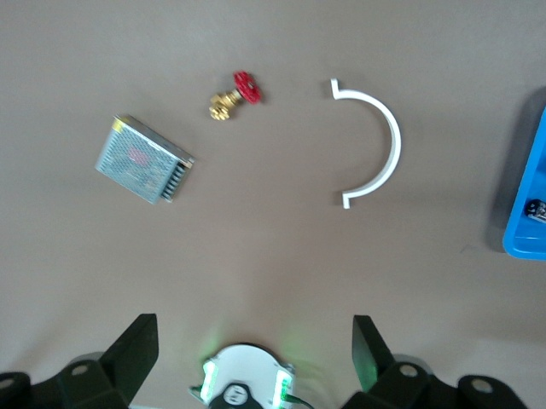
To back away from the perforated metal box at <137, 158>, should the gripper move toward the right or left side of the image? right
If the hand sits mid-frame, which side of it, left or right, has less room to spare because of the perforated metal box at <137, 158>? left
